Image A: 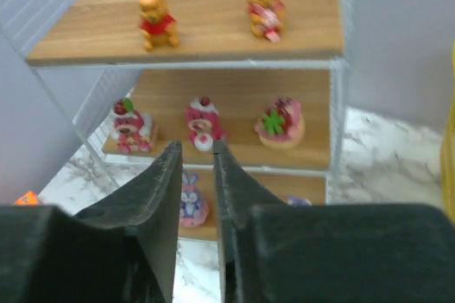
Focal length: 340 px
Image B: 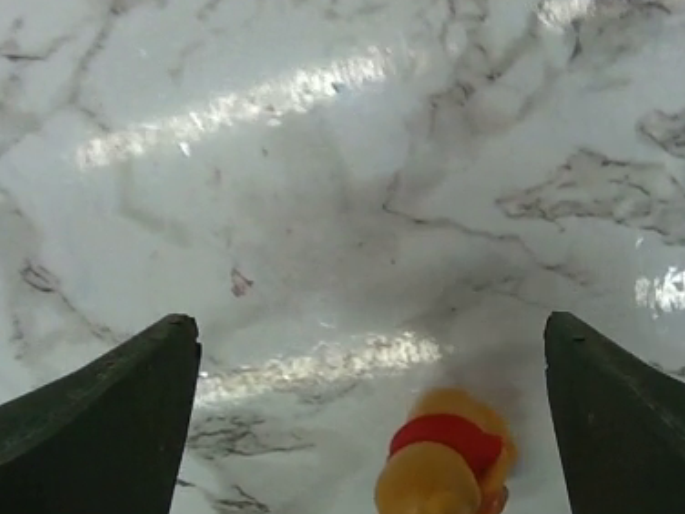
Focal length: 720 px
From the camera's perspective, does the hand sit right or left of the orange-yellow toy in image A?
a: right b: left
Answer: a
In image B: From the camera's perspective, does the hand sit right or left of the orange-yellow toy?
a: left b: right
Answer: a
